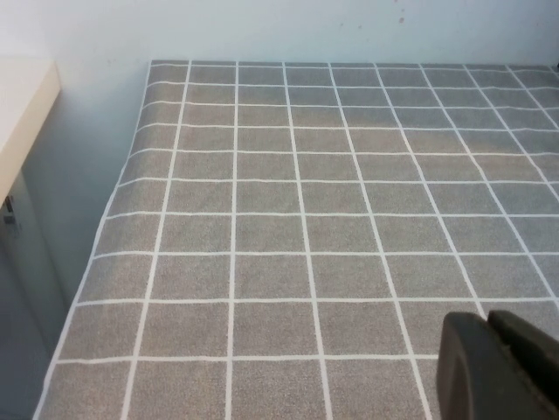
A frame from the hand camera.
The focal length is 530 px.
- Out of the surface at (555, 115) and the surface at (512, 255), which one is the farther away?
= surface at (555, 115)
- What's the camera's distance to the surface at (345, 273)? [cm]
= 34.5
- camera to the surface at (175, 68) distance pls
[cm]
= 55.8
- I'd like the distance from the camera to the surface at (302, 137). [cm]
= 47.0
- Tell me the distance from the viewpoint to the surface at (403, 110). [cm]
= 51.7
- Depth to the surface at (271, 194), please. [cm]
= 40.4
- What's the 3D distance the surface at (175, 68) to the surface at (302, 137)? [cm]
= 17.8
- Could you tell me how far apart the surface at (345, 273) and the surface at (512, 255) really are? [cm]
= 12.0
